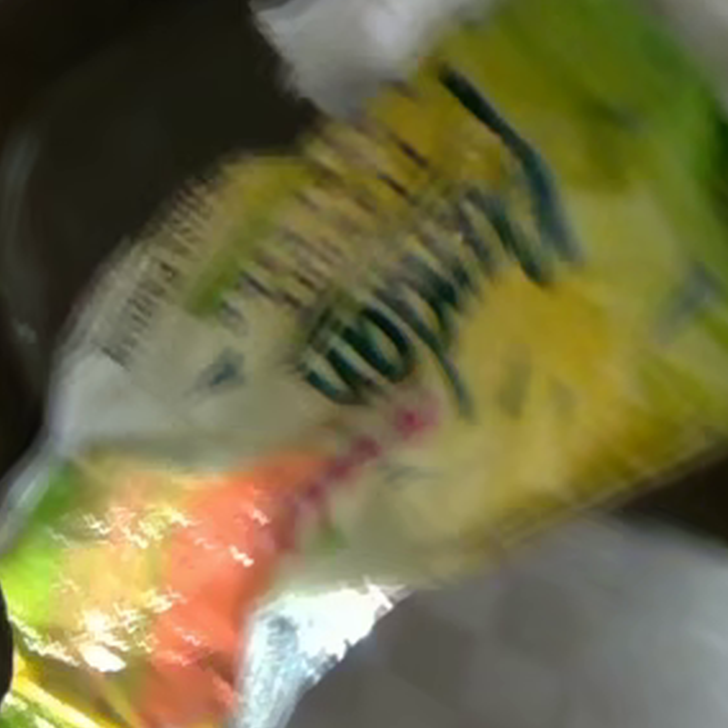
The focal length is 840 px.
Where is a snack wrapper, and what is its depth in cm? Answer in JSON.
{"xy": [475, 308], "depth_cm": 8.5}
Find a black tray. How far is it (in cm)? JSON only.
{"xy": [83, 80], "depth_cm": 11.9}
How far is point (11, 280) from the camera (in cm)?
13.1
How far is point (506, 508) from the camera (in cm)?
8.8
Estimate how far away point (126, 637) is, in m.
0.114
